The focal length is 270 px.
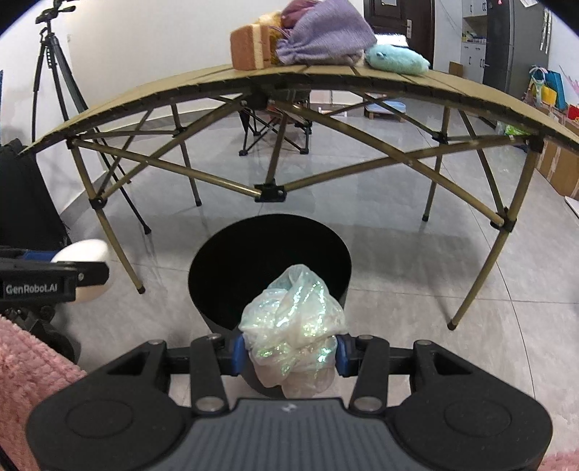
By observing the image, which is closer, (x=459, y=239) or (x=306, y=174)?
(x=459, y=239)

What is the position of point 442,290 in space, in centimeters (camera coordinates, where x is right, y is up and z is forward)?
(40.5, -7.7, 63.9)

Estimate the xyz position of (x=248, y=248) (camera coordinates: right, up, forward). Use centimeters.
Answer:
(-7.2, 2.3, 45.5)

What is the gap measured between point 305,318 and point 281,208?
0.843 m

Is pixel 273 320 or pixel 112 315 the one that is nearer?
pixel 273 320

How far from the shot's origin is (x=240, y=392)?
492mm

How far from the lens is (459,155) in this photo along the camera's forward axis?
4.215 ft

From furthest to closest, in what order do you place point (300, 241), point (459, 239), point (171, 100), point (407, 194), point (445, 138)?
point (407, 194) → point (459, 239) → point (445, 138) → point (300, 241) → point (171, 100)

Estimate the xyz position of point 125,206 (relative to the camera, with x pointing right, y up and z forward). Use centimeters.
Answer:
(-76.1, 25.3, 104.9)

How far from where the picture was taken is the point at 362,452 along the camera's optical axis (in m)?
0.041

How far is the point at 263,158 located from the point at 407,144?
84.9 centimetres

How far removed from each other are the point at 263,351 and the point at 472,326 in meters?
0.656

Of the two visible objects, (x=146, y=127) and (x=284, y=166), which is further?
(x=146, y=127)

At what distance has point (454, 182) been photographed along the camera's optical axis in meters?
1.051

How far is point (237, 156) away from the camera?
1.294 metres

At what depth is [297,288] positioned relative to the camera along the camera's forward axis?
0.118 m

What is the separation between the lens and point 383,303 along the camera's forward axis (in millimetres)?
629

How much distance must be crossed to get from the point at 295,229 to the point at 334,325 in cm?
33.5

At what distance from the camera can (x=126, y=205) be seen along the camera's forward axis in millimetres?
1054

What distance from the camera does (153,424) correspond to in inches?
1.75

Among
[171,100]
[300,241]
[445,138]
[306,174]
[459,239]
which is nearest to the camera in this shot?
[171,100]

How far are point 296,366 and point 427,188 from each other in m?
1.121

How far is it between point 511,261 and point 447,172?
0.612 metres
